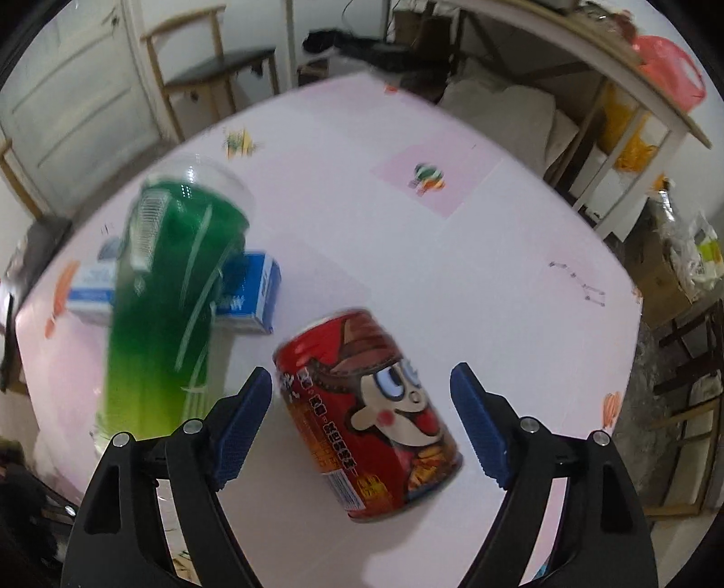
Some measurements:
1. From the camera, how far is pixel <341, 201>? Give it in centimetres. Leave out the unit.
24.5
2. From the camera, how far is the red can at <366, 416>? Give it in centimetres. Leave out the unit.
9.9
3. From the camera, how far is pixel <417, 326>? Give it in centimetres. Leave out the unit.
19.3
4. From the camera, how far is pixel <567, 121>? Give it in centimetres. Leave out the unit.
64.9
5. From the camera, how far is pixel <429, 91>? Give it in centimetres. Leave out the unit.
72.7
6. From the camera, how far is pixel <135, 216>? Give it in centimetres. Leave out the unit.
9.9
